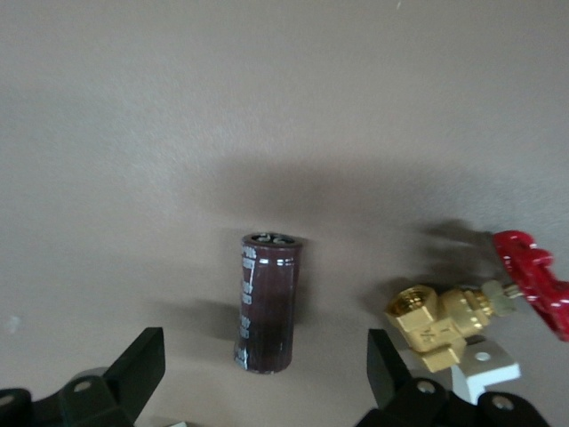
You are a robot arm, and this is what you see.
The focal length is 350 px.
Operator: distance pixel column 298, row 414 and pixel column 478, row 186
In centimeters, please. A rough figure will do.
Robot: Roughly 16cm in a straight line.
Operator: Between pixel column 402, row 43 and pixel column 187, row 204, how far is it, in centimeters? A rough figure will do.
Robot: 13cm
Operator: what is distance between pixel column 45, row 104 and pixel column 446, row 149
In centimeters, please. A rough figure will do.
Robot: About 21cm, straight-line.
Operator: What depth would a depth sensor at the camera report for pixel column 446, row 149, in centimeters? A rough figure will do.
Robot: 17cm.
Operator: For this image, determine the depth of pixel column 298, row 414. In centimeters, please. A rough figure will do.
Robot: 19cm.
